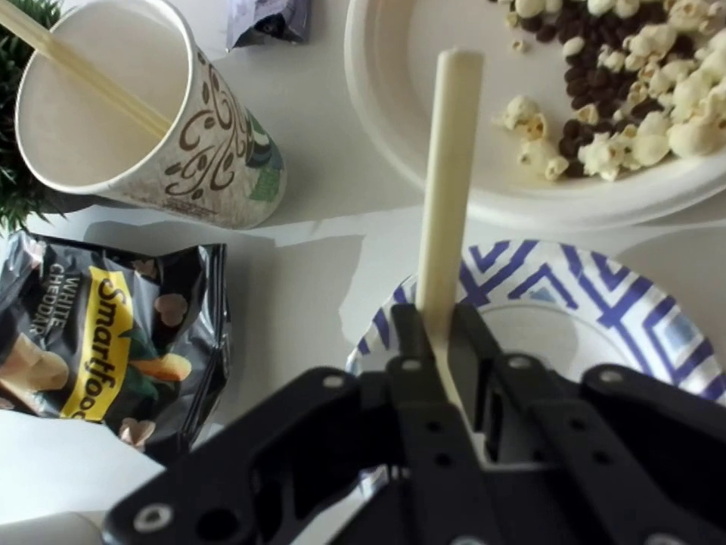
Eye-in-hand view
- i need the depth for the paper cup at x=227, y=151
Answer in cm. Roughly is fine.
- Around 25 cm
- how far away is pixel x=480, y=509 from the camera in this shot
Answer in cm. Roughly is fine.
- Around 8 cm
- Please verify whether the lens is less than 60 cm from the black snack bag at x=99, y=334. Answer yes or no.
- Yes
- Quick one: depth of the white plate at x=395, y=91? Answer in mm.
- Around 305 mm
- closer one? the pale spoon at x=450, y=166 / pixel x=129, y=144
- The pale spoon at x=450, y=166
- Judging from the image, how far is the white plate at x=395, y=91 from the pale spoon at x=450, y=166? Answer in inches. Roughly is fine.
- Around 7 in
